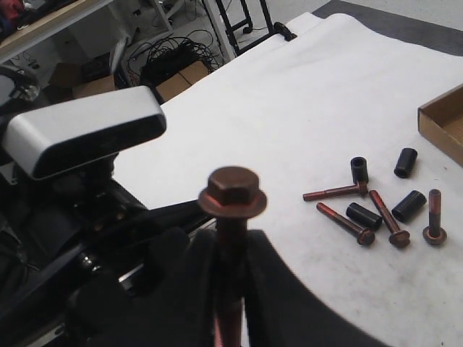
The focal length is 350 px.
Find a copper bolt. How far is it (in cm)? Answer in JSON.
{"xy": [232, 198], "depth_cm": 9.5}
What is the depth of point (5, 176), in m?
0.205
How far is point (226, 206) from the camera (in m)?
0.095
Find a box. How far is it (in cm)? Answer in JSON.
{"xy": [441, 116], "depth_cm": 43.3}
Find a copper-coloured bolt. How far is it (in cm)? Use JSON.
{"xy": [365, 236], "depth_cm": 36.5}
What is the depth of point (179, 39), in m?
2.662
